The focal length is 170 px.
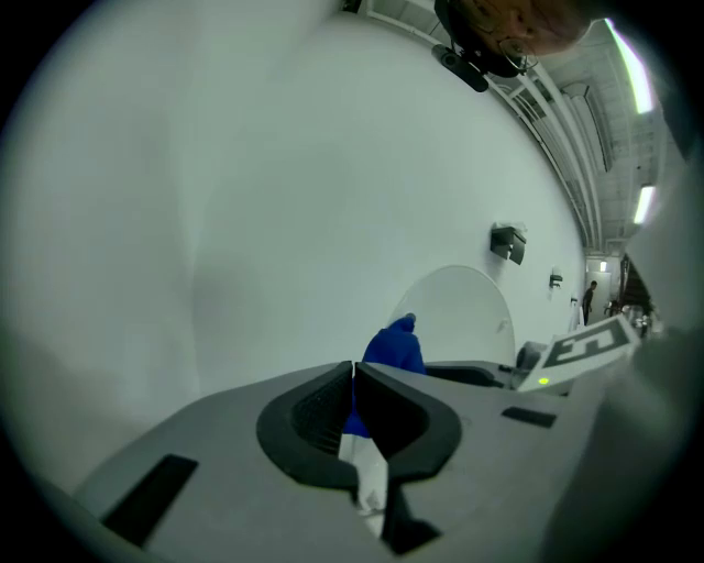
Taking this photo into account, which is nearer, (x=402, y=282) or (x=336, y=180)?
(x=336, y=180)

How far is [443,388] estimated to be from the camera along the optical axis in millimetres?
66

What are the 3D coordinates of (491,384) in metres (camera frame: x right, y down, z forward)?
(0.121, 0.091, 0.105)

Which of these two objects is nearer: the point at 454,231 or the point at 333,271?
the point at 333,271

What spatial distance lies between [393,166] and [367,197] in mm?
151

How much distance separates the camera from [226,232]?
364 millimetres

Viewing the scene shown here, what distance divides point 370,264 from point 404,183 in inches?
11.54

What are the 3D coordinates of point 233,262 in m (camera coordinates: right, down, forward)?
(-0.307, -0.048, 0.377)

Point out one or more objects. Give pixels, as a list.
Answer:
- cloth (393,345)
- lid (458,315)

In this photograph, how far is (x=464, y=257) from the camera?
0.56 m

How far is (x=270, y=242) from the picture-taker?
397 millimetres

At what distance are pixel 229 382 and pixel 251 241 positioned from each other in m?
0.43

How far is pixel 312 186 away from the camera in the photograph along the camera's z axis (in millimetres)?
410

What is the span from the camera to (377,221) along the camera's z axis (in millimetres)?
465

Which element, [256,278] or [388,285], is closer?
[256,278]

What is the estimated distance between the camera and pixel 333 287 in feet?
1.48

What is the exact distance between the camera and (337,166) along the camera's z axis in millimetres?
420

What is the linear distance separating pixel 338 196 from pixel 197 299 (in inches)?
19.13
